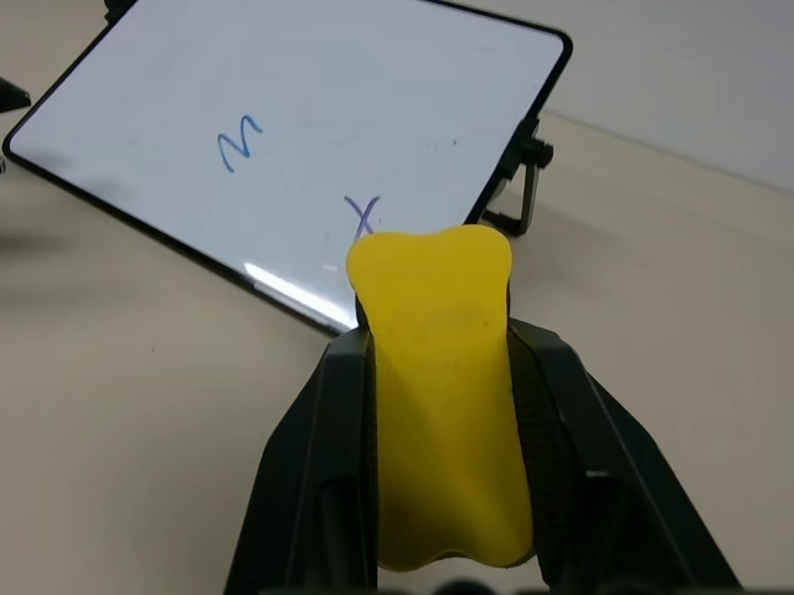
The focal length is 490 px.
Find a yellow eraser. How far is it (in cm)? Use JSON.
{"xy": [442, 409], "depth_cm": 8.7}
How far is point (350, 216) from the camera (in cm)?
23.9
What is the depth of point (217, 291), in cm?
24.9
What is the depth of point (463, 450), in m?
0.09
